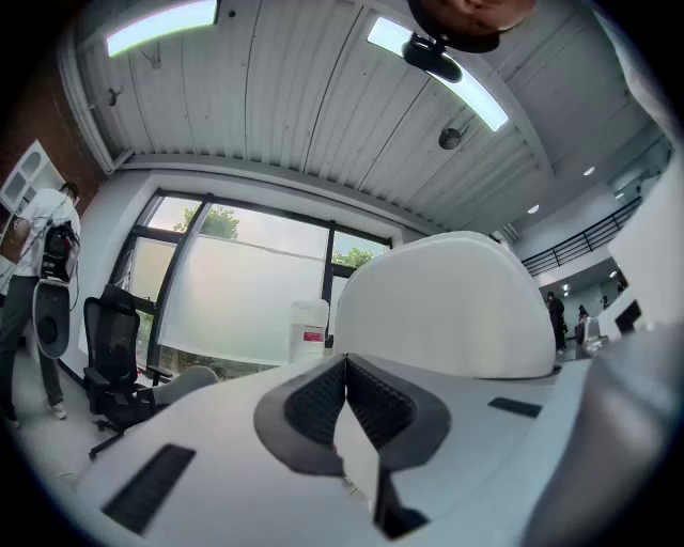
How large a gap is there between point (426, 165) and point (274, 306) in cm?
227.0

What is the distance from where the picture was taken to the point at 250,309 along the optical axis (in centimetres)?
146.5

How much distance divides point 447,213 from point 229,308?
306.5 cm

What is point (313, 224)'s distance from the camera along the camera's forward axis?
6.643 ft

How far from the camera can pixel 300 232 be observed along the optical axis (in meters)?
1.942

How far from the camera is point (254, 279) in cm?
156.9

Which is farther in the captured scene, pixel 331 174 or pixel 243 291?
pixel 331 174

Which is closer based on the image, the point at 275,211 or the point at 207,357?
the point at 207,357

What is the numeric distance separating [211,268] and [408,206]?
2.595 m

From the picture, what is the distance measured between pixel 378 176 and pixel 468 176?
1.130 meters

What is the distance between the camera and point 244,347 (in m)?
1.327

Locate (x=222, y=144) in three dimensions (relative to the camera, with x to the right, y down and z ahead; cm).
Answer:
(-137.2, -148.4, 128.7)

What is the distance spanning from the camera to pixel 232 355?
4.141ft

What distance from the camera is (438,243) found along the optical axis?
14.9cm

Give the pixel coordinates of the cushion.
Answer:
[448, 311]

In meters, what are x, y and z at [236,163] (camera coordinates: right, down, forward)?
(-1.226, -1.277, 1.450)

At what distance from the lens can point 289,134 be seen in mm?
1288

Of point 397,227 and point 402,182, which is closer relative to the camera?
point 402,182
